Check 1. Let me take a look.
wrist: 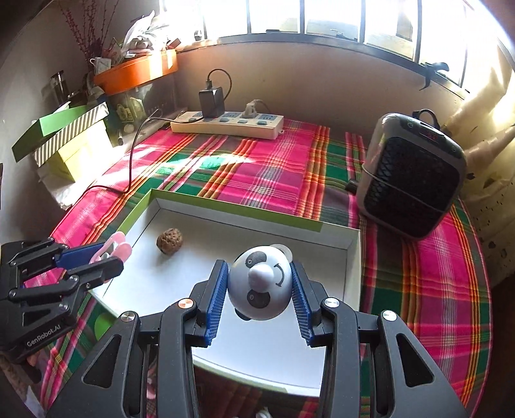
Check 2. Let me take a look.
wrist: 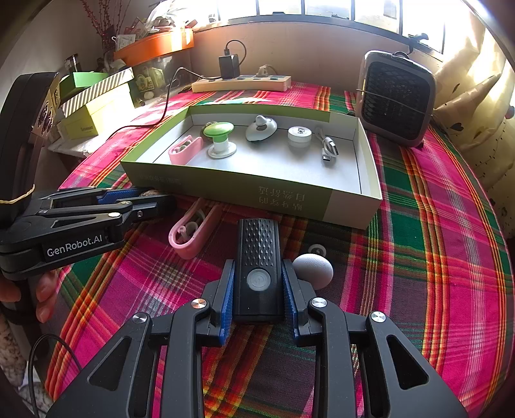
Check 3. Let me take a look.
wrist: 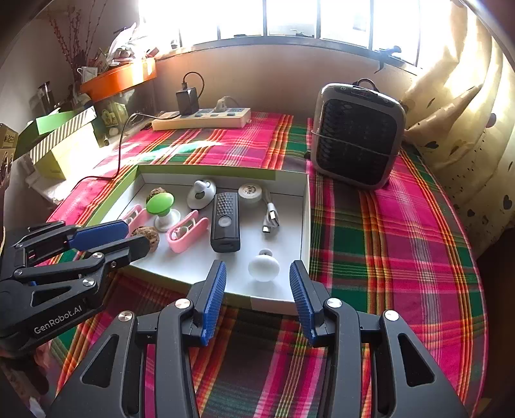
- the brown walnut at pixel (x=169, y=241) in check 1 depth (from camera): 7 inches
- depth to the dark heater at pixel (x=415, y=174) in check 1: 6 inches
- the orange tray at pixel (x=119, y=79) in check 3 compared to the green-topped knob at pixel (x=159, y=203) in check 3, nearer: the green-topped knob
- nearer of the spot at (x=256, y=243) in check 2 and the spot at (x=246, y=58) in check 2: the spot at (x=256, y=243) in check 2
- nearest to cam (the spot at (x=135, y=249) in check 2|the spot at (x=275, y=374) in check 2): the spot at (x=275, y=374) in check 2
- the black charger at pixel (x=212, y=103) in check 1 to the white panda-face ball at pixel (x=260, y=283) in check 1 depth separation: 10 inches
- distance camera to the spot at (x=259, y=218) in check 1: 8 inches
